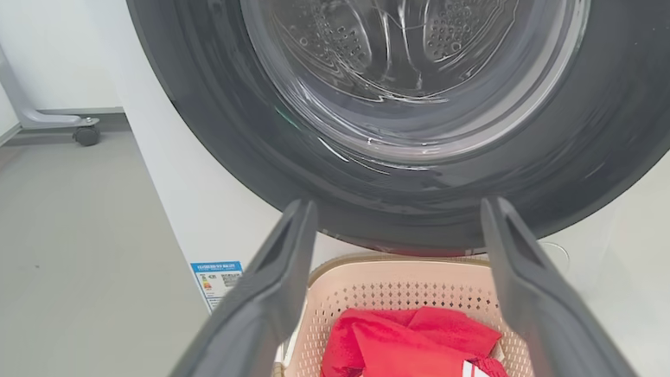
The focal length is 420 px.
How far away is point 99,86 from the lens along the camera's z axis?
3.571ft

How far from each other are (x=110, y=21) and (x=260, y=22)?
13.6 cm

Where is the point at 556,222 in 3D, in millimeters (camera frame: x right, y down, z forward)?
(198, 31, 358)

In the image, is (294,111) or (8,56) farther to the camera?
(8,56)

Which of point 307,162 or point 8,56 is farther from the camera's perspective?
point 8,56

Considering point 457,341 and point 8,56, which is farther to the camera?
point 8,56

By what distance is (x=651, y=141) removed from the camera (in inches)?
11.77

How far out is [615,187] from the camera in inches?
12.86

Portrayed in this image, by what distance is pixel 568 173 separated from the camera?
1.150 feet

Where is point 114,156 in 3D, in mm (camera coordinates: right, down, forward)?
(-478, -71, 988)

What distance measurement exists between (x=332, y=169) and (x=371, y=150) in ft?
0.15

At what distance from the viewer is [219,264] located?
586mm

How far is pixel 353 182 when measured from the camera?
43.1cm

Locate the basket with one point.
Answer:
[392, 284]

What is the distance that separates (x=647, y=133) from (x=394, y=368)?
320 mm

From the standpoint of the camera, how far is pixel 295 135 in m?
0.43

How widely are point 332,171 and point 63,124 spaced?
961mm

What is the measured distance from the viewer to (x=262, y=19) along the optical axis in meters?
0.40
